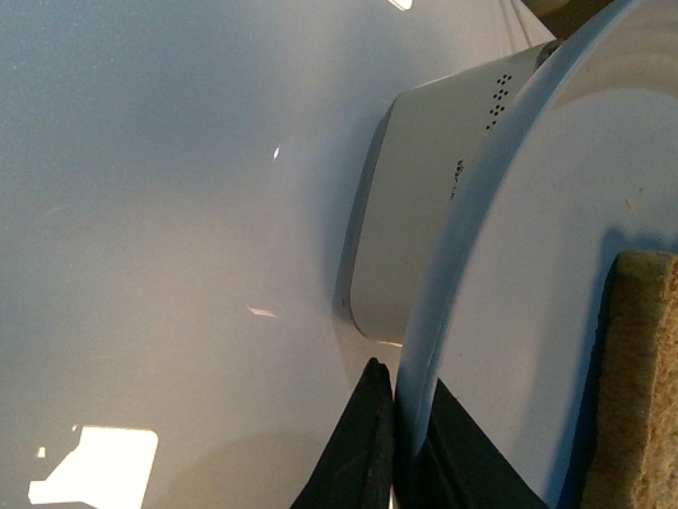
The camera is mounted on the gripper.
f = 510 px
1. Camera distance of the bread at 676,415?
5.0 in
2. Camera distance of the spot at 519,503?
2.6 in
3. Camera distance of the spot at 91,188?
13.3 in
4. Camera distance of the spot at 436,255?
3.5 in
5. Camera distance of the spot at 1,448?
11.9 in
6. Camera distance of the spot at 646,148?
5.7 in
